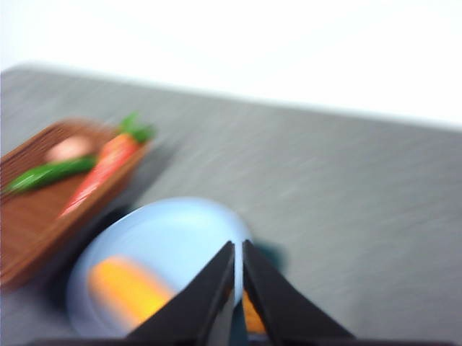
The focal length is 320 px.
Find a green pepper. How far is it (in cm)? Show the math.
Pixel: (40, 176)
Opposite edges: (46, 164), (52, 182)
Apparent size = √((52 − 46)² + (182 − 164)²) = 19 px
Real size ≈ 3.0 cm
Distance from the camera = focal length × real size / apparent size = 320 × 3.0 / 19 = 50.5 cm
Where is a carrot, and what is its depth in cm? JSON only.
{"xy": [118, 151], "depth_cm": 50.3}
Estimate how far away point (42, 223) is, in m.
0.470
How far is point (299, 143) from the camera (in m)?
0.637
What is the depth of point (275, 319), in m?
0.070
